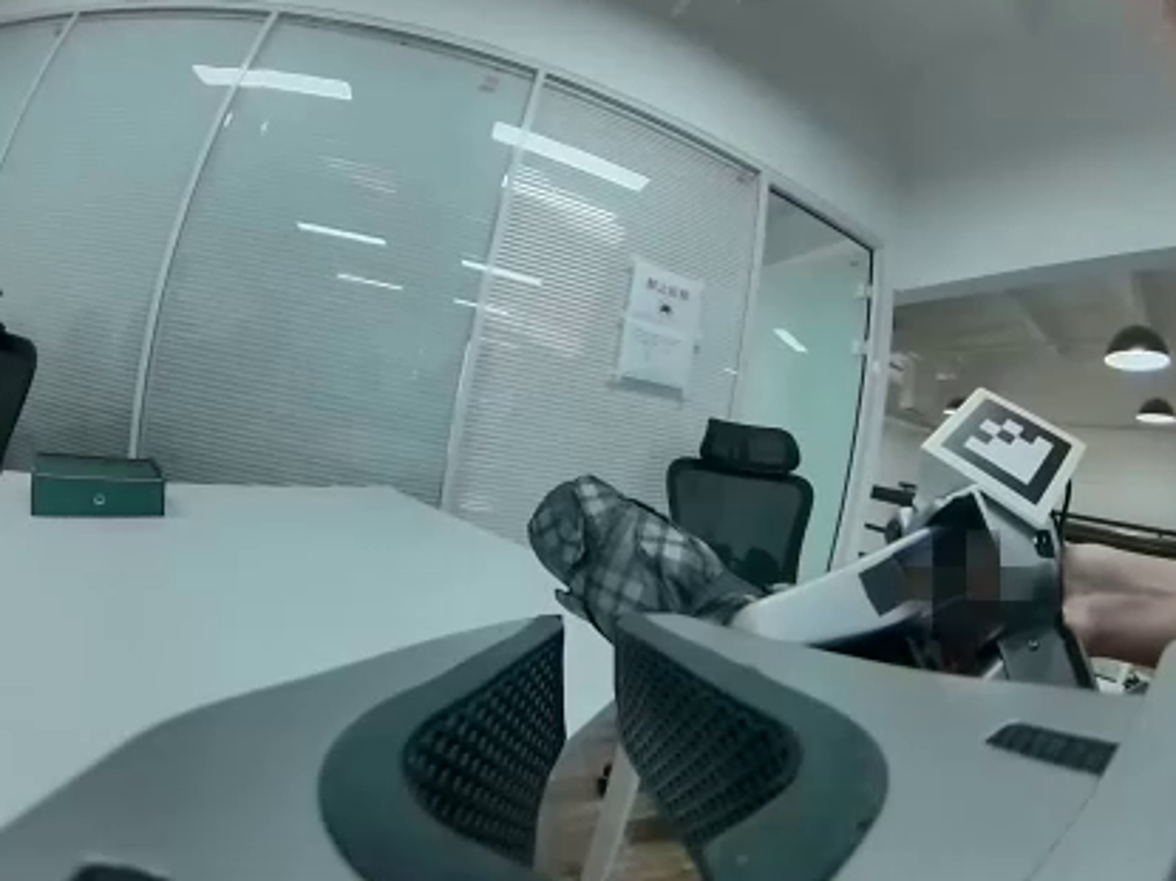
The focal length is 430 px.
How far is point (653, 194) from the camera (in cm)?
156.1
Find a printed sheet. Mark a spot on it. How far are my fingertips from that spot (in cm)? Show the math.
Where the fingertips would meet: pixel (611, 606), depth: about 11.0 cm
Printed sheet: pixel (653, 318), depth: about 157.8 cm
Forward = object depth - fingertip depth = 157.8 - 11.0 = 146.8 cm
Right of the fingertips: about 26.0 cm
Down from the fingertips: about -39.9 cm
Distance = sqrt(forward^2 + right^2 + down^2) = sqrt(146.8^2 + 26.0^2 + (-39.9)^2) = 154.3 cm
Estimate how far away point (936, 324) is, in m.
3.034
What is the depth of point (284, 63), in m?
1.060
